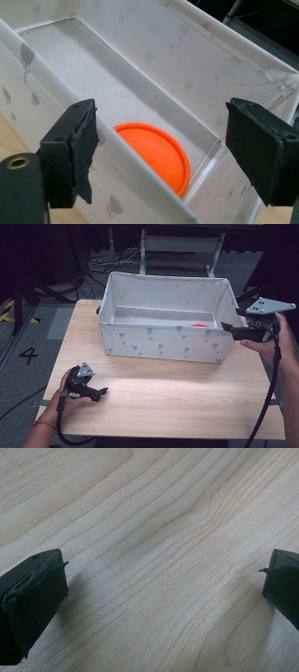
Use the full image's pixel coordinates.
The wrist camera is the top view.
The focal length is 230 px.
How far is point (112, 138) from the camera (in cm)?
16.4
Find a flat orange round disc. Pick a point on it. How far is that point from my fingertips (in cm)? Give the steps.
Where the fingertips would meet: at (161, 110), depth ≈ 11.2 cm
Flat orange round disc: at (155, 156), depth ≈ 37.0 cm
Forward = object depth - fingertip depth = 37.0 - 11.2 = 25.8 cm
Right of the fingertips ≈ 1.1 cm
Down from the fingertips ≈ 8.8 cm
Straight-line distance = sqrt(forward^2 + right^2 + down^2) = sqrt(25.8^2 + 1.1^2 + 8.8^2) = 27.3 cm
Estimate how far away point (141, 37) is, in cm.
46.5
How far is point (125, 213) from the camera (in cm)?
20.0
